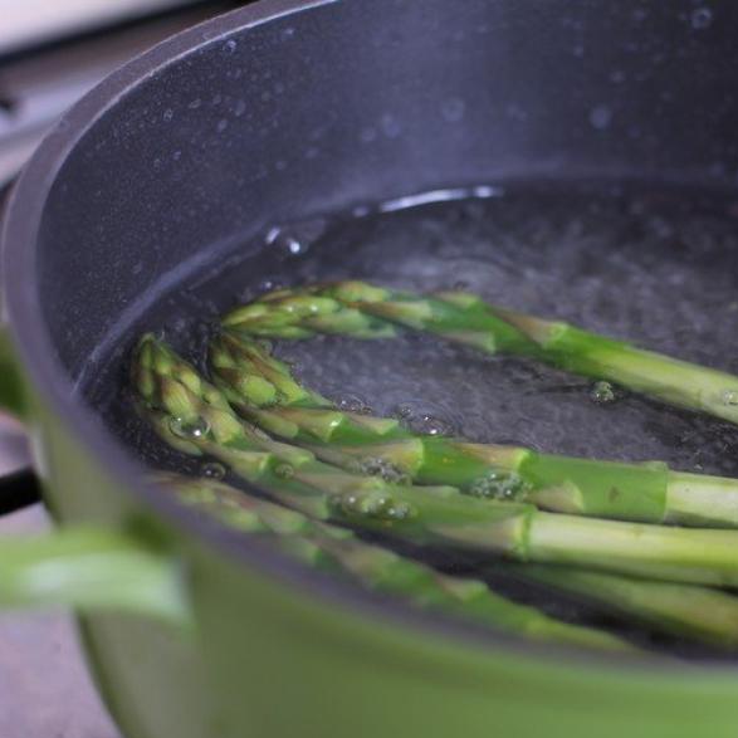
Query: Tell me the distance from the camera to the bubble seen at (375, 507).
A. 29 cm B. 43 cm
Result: B
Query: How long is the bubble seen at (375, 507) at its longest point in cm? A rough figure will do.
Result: 2 cm
